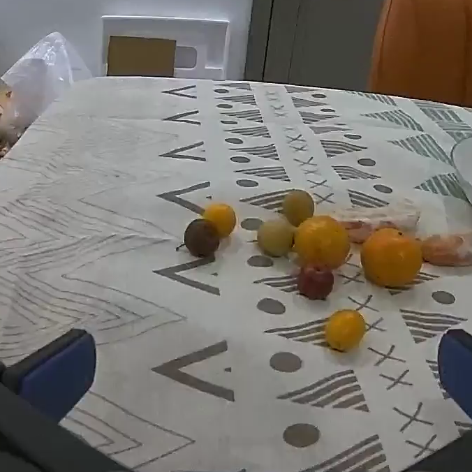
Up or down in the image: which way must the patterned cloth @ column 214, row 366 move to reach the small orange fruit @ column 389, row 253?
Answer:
Up
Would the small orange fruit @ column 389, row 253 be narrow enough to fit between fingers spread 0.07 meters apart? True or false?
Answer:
True
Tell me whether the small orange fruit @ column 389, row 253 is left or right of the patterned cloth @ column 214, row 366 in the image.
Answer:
Right
